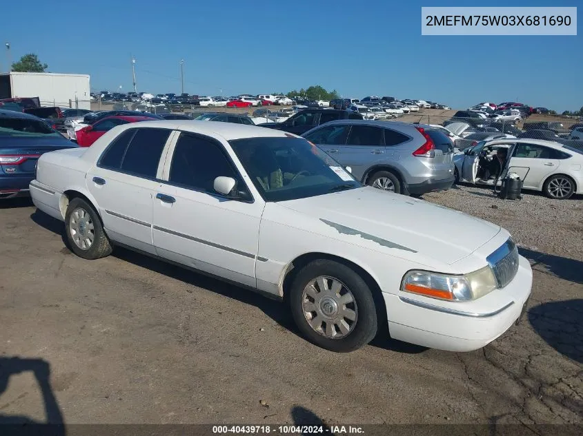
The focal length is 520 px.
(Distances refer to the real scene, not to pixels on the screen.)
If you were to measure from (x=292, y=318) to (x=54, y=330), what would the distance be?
193 cm

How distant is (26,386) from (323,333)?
2.06m

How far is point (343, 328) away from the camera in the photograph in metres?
3.84

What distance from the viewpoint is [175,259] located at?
482cm

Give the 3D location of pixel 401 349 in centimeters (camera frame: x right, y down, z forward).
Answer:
(87, 104, 407)

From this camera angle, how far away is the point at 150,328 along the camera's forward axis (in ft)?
13.9

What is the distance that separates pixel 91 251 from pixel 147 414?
2971 mm

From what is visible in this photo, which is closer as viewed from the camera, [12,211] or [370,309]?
[370,309]

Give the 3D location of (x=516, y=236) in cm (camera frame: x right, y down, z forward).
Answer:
(337, 28, 776)

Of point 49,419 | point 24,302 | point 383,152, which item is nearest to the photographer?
point 49,419

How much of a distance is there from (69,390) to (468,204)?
9.07 metres

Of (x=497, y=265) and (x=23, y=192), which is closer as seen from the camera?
(x=497, y=265)

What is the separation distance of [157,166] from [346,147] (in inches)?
232

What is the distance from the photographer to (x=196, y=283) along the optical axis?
5285 millimetres

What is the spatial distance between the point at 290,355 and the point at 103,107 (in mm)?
44773

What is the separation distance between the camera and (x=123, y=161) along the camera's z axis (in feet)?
17.4

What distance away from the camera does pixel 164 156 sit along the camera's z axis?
4957 millimetres

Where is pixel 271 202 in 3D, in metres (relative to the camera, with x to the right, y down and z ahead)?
(-0.16, -0.13, 4.21)

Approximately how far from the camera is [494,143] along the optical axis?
1273cm

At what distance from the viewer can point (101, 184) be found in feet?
17.6

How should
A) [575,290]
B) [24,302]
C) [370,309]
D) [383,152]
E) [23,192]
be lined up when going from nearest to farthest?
1. [370,309]
2. [24,302]
3. [575,290]
4. [23,192]
5. [383,152]

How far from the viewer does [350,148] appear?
1023 cm
